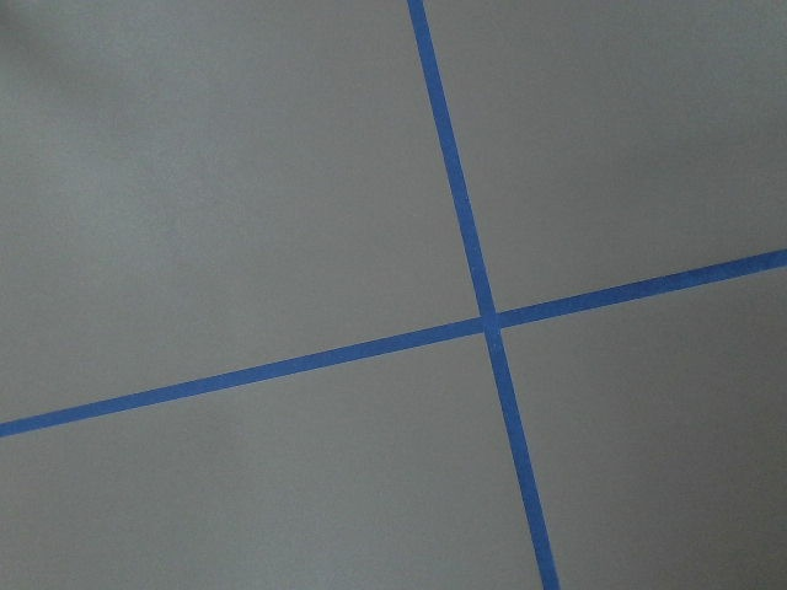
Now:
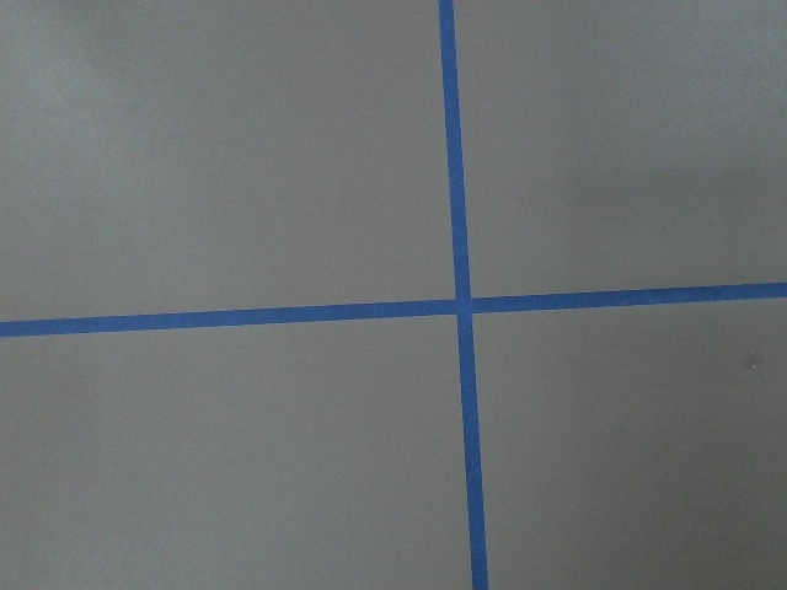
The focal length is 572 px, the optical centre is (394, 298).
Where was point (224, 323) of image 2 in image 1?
[264, 377]
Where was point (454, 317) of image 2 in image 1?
[483, 335]
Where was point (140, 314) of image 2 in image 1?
[189, 380]
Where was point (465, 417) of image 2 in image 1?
[510, 434]
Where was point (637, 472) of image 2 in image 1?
[706, 468]
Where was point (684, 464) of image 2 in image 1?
[758, 452]
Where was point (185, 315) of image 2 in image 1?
[227, 374]
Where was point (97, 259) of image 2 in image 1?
[144, 336]
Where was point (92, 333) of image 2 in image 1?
[151, 404]
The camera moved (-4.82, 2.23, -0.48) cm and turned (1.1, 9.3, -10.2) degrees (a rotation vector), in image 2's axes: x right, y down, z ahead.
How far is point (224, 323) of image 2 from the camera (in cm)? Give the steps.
Same point in image 1: (264, 377)
Lens distortion: small
With the camera's turn undone = (264, 377) rotated by (-1.1, -9.3, 10.2) degrees = (148, 359)
Parallax in x = 148 − 224 = -76 px
Pixels from centre = 148 − 394 = -246 px
Depth = (focal length × move right − pixels from centre × move ahead) / parallax = (572 × (-4.82) − (-246) × (-0.48)) / (-76) = (-2757.04 − 118.08) / (-76) = -2875.12 / (-76) = 37.8 cm
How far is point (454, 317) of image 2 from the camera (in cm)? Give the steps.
Same point in image 1: (483, 335)
Lens distortion: small
With the camera's turn undone = (483, 335) rotated by (-1.1, -9.3, 10.2) degrees = (381, 352)
Parallax in x = 381 − 454 = -73 px
Pixels from centre = 381 − 394 = -13 px
Depth = (focal length × move right − pixels from centre × move ahead) / parallax = (572 × (-4.82) − (-13) × (-0.48)) / (-73) = (-2757.04 − 6.24) / (-73) = -2763.28 / (-73) = 37.9 cm
